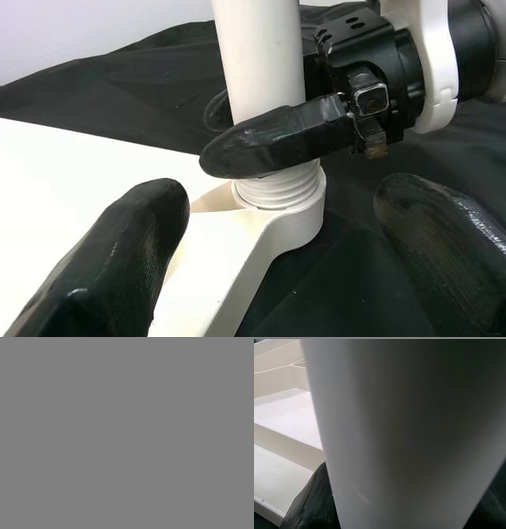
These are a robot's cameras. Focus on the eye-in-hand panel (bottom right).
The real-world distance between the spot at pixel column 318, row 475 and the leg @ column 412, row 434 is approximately 3.6 centimetres.
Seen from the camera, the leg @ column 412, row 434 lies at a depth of 5.2 centimetres.
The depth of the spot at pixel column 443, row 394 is 4.6 centimetres.
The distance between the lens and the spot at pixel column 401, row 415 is 5.0 centimetres.
